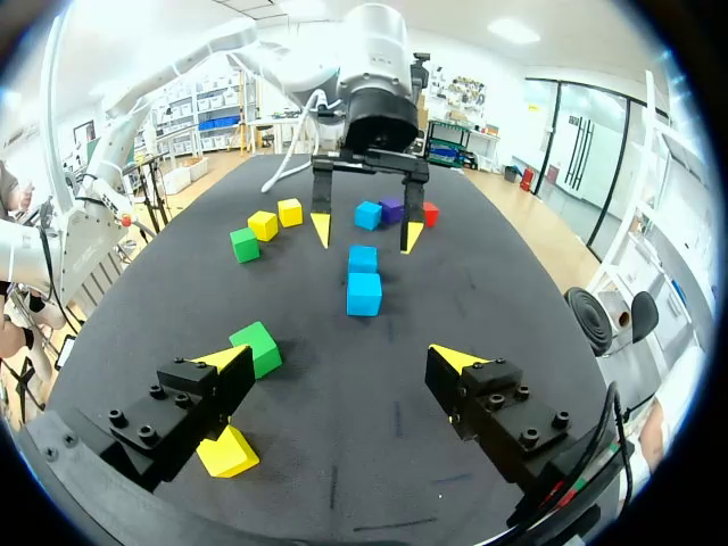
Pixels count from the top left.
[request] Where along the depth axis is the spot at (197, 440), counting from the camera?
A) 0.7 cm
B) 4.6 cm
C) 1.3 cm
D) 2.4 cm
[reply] B) 4.6 cm
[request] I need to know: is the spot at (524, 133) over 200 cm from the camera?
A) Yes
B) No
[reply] A) Yes
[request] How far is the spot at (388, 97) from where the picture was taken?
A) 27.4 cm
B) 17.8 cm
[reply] B) 17.8 cm
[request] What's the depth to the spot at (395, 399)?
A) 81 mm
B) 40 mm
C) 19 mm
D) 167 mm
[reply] D) 167 mm
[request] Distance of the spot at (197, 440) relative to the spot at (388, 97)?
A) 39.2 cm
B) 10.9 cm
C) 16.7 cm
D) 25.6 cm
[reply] D) 25.6 cm
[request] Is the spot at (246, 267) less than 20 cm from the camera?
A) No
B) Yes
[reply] A) No
